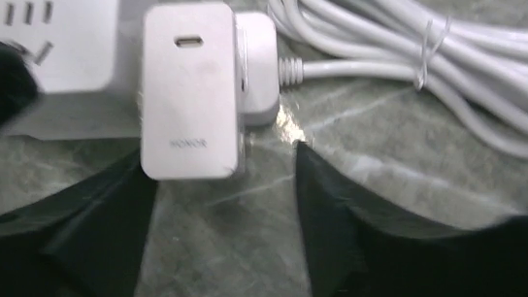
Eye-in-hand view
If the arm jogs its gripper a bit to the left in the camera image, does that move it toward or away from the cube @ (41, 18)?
Toward
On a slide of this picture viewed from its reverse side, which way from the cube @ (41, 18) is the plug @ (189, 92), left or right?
Left
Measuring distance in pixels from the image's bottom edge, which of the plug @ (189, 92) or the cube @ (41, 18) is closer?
The plug
